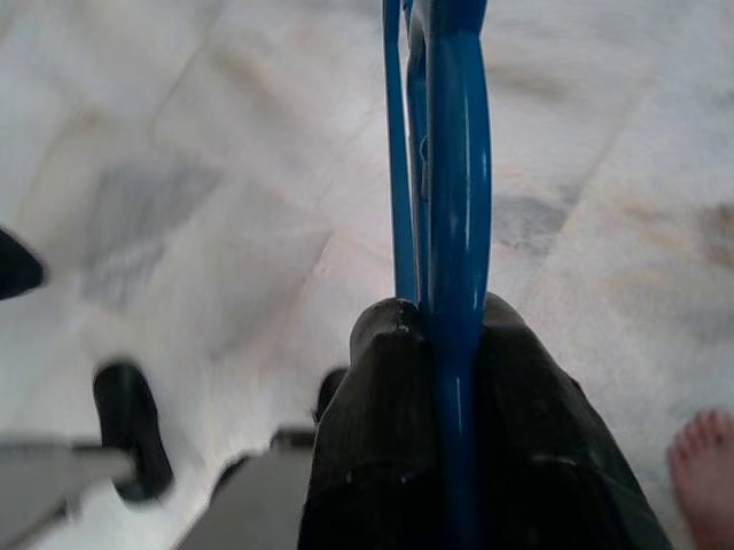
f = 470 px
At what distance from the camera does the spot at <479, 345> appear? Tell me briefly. It's roughly 0.070 metres from the lens.
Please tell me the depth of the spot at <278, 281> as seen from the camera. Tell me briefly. About 0.627 metres.
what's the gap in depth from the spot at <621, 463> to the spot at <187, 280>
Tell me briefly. Around 0.592 metres, I think.
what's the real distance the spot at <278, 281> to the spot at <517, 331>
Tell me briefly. The distance is about 0.574 metres.
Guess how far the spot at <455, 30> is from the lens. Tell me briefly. It's roughly 0.070 metres from the lens.
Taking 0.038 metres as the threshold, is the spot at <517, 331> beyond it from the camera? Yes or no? yes
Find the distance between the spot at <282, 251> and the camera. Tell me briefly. It's roughly 0.633 metres from the lens.
